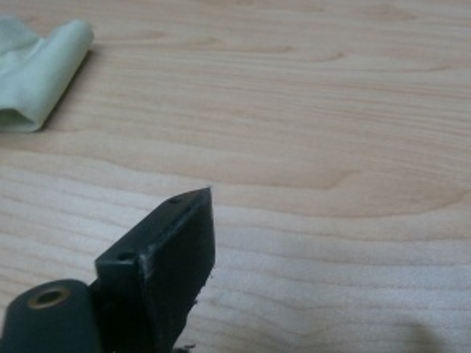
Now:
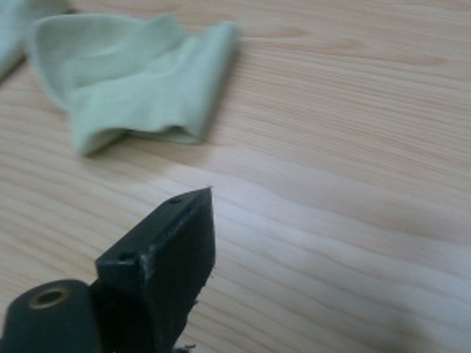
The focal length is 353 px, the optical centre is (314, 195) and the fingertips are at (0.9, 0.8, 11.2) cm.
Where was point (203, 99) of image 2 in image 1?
[43, 86]
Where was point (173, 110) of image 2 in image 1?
[6, 95]
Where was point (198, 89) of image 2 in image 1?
[38, 78]
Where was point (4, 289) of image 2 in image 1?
out of view
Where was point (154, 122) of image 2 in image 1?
out of view
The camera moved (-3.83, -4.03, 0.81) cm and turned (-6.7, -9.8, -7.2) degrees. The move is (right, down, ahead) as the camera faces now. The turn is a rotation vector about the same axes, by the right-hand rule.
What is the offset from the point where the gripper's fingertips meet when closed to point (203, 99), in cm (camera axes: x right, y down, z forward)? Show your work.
Same point in image 1: (43, 86)
Lens distortion: small
Without the rotation = (43, 86) rotated by (6.7, 9.8, 7.2) degrees = (135, 25)
Shift in y = 25 - 99 = -74 px
Pixels from centre = 25 - 195 = -170 px
Depth = (focal length * move down - pixels from centre * move ahead) / shift = (353 * (-4.03) - (-170) * 0.81) / (-74) = (-1422.59 - (-137.7)) / (-74) = -1284.89 / (-74) = 17.4 cm
Right of the camera = (x - centre x) * depth / focal length = (203 - 314) * 17.4 / 353 = -5.5 cm
Down from the camera = (y - centre y) * depth / focal length = (99 - 195) * 17.4 / 353 = -4.7 cm
Offset = (right, down, depth) - fingertips = (-5.5, -4.7, 17.4) - (0.9, 0.8, 11.2) = (-6.4, -5.5, 6.2) cm
Would closing now pinch that exact spot? no
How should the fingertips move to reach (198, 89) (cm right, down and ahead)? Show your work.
Same point in image 1: (38, 78)
Lens distortion: small
Without the rotation = (38, 78) rotated by (6.7, 9.8, 7.2) degrees = (132, 17)
Shift in y = 17 - 89 = -72 px
Pixels from centre = 17 - 195 = -178 px
Depth = (focal length * move down - pixels from centre * move ahead) / shift = (353 * (-4.03) - (-178) * 0.81) / (-72) = (-1422.59 - (-144.18)) / (-72) = -1278.41 / (-72) = 17.8 cm
Right of the camera = (x - centre x) * depth / focal length = (198 - 314) * 17.8 / 353 = -5.8 cm
Down from the camera = (y - centre y) * depth / focal length = (89 - 195) * 17.8 / 353 = -5.3 cm
Offset = (right, down, depth) - fingertips = (-5.8, -5.3, 17.8) - (0.9, 0.8, 11.2) = (-6.7, -6.1, 6.6) cm
Would closing now pinch that exact spot? no
